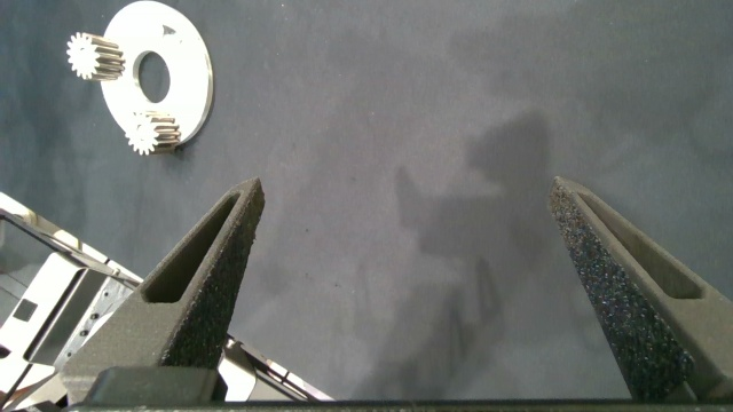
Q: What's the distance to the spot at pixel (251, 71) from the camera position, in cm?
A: 33.9 centimetres.
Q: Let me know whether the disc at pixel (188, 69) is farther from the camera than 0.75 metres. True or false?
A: False.
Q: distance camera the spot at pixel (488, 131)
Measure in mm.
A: 283 millimetres.
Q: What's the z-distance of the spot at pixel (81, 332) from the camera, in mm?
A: 535 millimetres.
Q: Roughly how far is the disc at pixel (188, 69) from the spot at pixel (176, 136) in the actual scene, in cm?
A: 6.7 centimetres.
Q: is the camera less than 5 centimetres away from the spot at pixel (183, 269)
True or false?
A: False.
